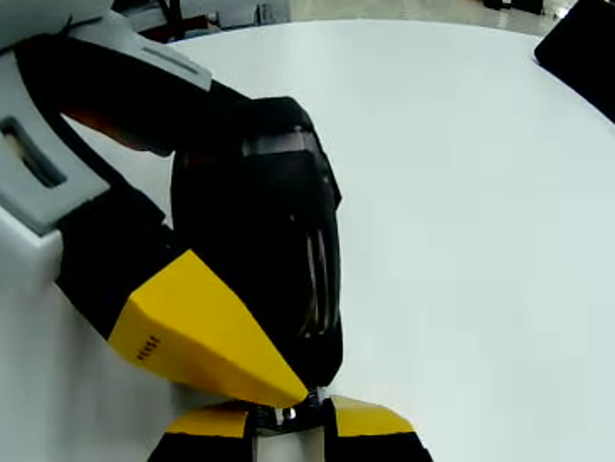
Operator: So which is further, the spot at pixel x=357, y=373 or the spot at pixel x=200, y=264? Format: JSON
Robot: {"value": "spot at pixel x=357, y=373"}
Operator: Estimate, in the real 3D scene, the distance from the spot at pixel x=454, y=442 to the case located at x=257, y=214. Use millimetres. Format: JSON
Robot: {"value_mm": 109}
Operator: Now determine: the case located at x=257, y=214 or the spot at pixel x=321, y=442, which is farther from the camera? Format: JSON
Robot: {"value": "spot at pixel x=321, y=442"}
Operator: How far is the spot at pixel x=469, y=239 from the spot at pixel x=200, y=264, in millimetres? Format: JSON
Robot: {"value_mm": 140}
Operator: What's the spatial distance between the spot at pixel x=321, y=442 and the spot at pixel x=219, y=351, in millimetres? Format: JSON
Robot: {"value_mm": 67}
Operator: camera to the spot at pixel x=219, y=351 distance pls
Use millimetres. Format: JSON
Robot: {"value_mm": 73}
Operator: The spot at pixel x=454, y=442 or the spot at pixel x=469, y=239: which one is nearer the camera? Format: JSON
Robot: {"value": "spot at pixel x=454, y=442"}
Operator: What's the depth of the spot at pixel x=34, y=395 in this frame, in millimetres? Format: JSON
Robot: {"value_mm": 113}
